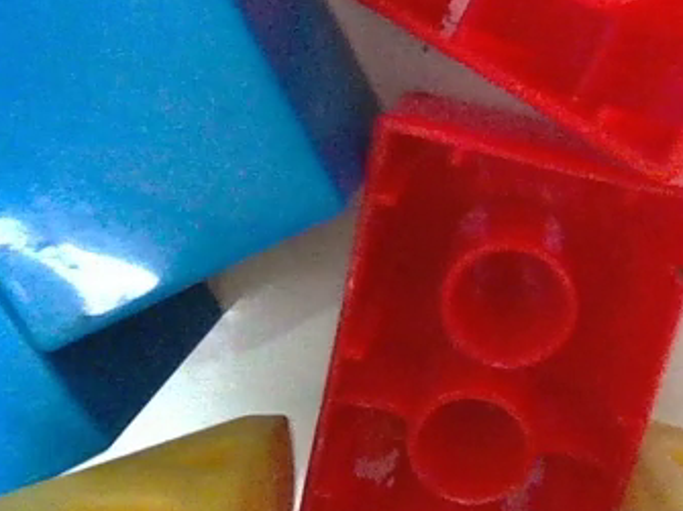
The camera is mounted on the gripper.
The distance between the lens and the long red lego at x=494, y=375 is eight centimetres.
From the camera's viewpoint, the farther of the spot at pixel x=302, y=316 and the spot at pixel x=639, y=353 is the spot at pixel x=302, y=316.
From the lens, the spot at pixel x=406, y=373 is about eight centimetres away.
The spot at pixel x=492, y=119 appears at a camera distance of eight centimetres.
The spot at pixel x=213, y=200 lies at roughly seven centimetres from the camera.
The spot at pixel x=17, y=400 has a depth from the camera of eight centimetres.
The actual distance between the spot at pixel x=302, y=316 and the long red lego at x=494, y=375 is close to three centimetres.
